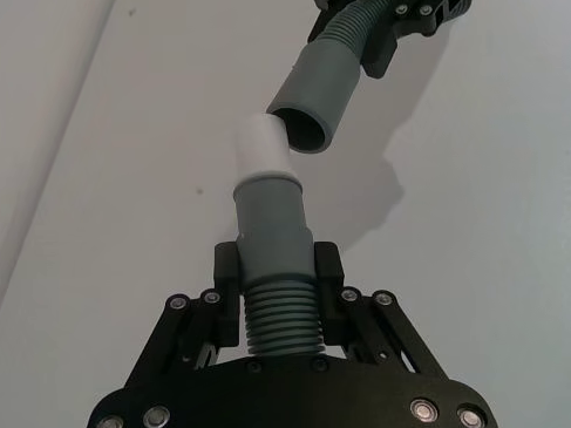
Q1. The point at [450, 279] and the point at [187, 202]: which one is nearer to the camera?
A1. point at [450, 279]

Q2. Compute the depth of the point at [133, 335] in camera coordinates. Use cm. Digits only.
A2. 30.4

Q3. How much distance separates the camera from the point at [56, 255], in cm? Digits only.
A3. 35.1

Q4. Is the point at [509, 398] in excess of 10 centimeters from the lens? (Y/N)
A4. Y.

Q5. The point at [67, 419] is how far from the camera, in cm? Digits only.
A5. 28.3

Q6. How much is the distance from the point at [509, 398] to the point at [34, 382], in cm? Digits only.
A6. 28.7

